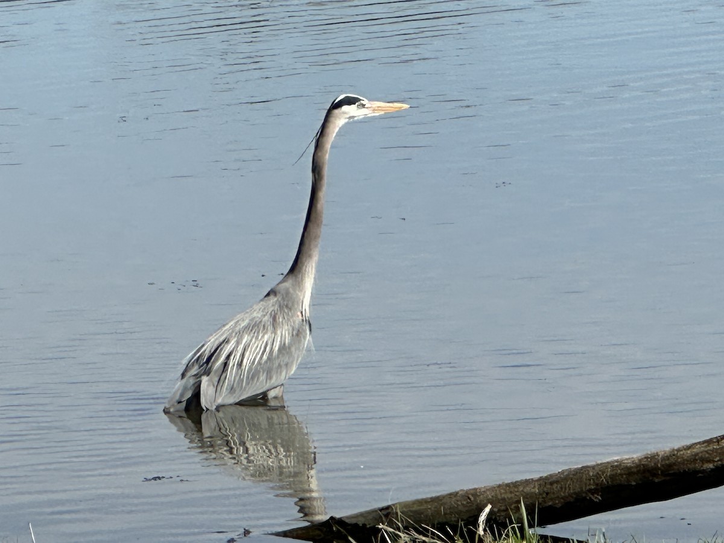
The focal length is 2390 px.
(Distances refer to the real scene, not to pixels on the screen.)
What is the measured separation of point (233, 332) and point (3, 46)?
2401 centimetres

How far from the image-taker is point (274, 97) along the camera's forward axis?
2923 centimetres

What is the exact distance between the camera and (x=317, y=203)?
15.1 metres

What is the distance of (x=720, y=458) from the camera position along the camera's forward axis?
7.54 metres

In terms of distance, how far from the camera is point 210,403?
1405 cm

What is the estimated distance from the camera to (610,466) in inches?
311

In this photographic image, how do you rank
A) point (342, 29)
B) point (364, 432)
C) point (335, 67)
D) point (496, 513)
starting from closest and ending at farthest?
point (496, 513) → point (364, 432) → point (335, 67) → point (342, 29)

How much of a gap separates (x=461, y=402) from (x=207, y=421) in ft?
5.34

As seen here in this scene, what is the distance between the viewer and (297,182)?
22547 mm

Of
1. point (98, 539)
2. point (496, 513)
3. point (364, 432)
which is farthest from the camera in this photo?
point (364, 432)

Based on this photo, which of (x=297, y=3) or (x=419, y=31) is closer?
(x=419, y=31)

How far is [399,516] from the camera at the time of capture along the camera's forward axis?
8492 millimetres

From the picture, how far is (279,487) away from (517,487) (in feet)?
11.6

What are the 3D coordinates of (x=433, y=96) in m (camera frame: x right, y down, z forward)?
(0.84, -2.06, 28.19)

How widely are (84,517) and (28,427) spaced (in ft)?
8.28

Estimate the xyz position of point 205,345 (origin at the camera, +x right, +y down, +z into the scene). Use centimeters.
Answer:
(-94, 44, 1435)

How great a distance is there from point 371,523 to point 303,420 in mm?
4741

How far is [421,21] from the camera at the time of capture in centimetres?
3844

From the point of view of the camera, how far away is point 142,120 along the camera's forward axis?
2798 cm

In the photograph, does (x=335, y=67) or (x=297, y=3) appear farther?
(x=297, y=3)

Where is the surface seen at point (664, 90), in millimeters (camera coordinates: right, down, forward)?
(3368, -2018, 26594)

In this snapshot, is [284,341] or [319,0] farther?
[319,0]

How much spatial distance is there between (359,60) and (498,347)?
1826 centimetres
